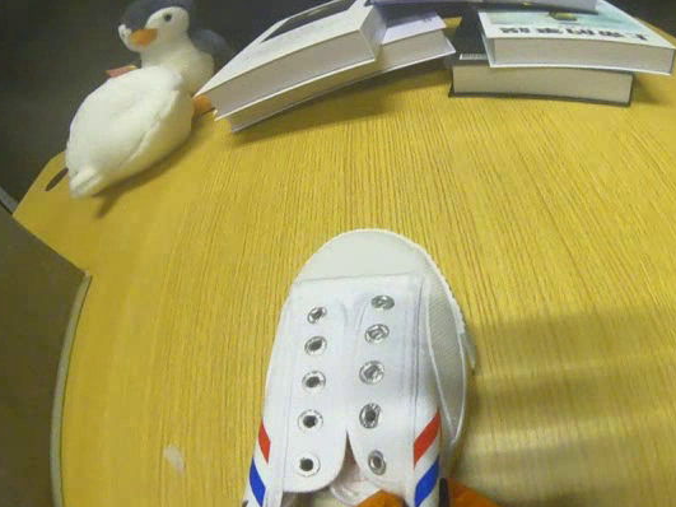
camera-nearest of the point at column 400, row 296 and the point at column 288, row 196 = point at column 400, row 296
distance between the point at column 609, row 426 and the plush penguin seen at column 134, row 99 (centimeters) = 51.9
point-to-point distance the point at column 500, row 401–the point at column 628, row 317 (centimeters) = 8.2
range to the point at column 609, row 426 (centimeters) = 14.2
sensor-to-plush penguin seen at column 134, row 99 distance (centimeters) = 39.5
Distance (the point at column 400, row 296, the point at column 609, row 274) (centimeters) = 12.1
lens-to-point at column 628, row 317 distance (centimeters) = 16.9
